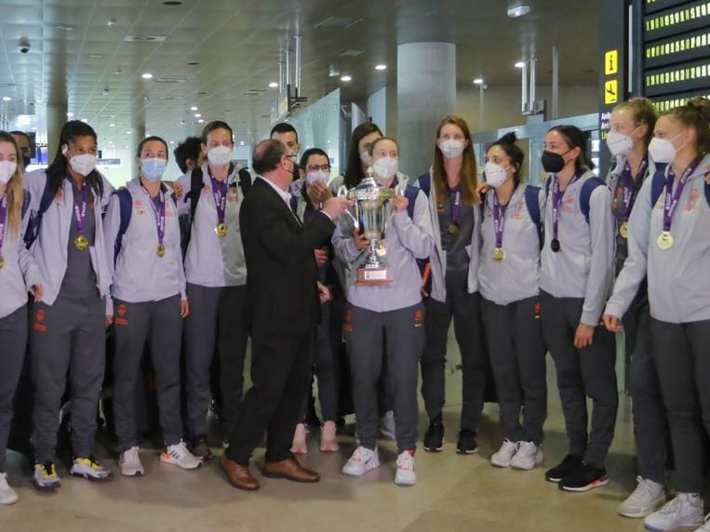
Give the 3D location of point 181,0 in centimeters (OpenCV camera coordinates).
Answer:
(-209, -321, 1095)

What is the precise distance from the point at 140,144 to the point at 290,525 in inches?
88.2

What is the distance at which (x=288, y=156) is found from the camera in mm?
4692

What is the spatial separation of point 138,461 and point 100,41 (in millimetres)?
10493

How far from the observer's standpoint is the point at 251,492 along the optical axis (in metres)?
4.61

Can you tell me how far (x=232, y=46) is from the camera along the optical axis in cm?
1435

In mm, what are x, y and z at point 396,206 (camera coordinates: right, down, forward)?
(212, -301, 4661)

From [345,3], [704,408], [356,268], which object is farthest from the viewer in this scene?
[345,3]

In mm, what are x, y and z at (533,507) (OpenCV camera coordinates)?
(860, 1164, 4427)

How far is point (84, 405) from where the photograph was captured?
473 cm

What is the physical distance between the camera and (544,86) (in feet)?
65.3

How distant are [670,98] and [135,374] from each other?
369cm

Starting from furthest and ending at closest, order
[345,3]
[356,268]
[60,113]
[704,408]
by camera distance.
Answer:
[60,113]
[345,3]
[356,268]
[704,408]

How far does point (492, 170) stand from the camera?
5.00m

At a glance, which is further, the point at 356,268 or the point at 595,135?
the point at 595,135

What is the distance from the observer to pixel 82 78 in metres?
18.6

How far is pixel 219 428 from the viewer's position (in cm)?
589

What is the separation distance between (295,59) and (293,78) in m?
2.43

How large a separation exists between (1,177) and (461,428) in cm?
294

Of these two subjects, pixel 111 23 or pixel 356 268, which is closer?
pixel 356 268

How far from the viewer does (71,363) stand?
4.69 meters

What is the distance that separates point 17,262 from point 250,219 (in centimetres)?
114

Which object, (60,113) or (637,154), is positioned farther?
(60,113)
